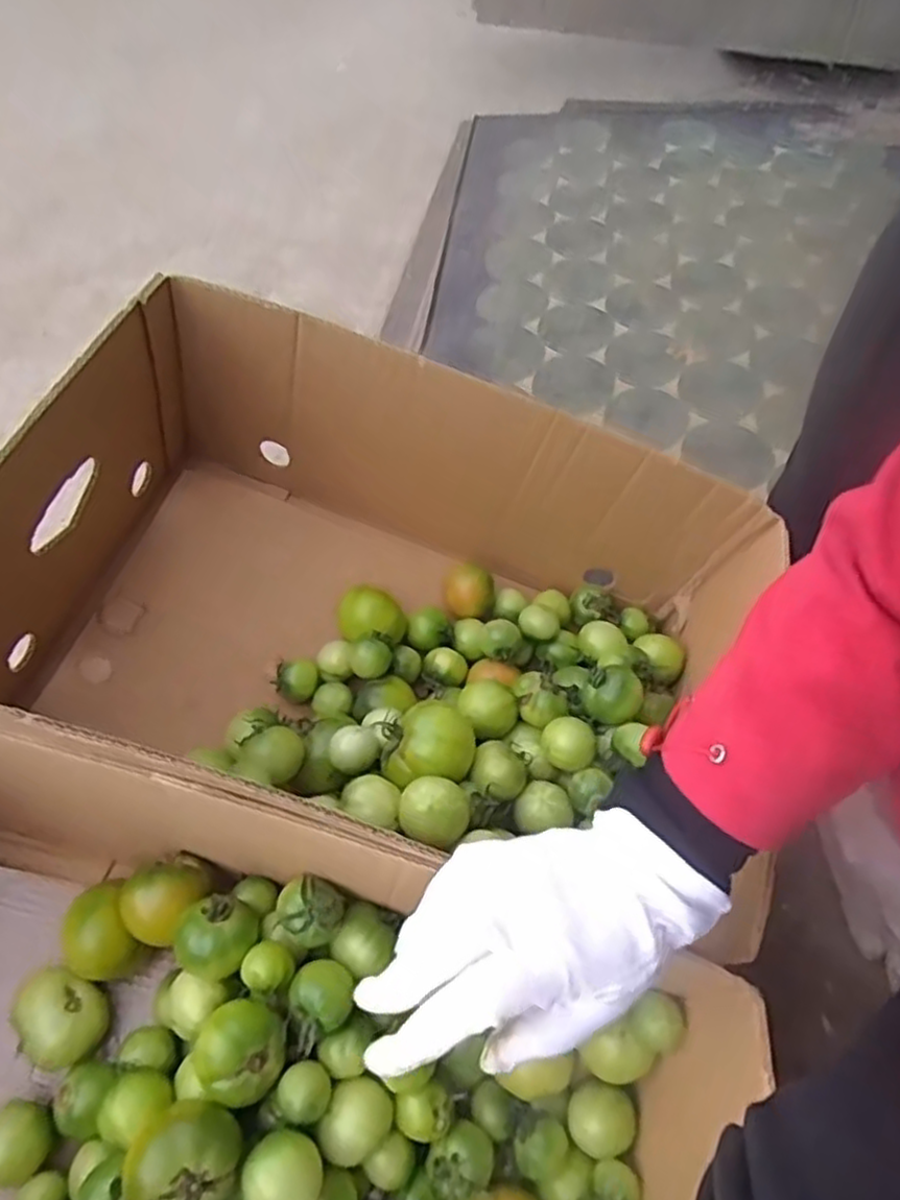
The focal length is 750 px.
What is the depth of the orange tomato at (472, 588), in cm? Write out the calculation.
Edge pixels: (468, 563), (468, 618)
True size: about 4.9 cm
Size in the image = 618 - 563 = 55 px
Depth = focal length * true size / size in the image = 750 * 4.9 / 55 = 66.8 cm
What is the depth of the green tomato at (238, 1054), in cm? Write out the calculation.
Edge pixels: (238, 998), (237, 1109)
True size: about 6.3 cm
Size in the image = sqrt((238 - 237)^2 + (1109 - 998)^2) = 111 px
Depth = focal length * true size / size in the image = 750 * 6.3 / 111 = 42.6 cm
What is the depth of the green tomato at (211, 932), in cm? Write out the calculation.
Edge pixels: (237, 898), (189, 973)
True size: about 5.5 cm
Size in the image = sqrt((237 - 189)^2 + (973 - 898)^2) = 89 px
Depth = focal length * true size / size in the image = 750 * 5.5 / 89 = 46.3 cm
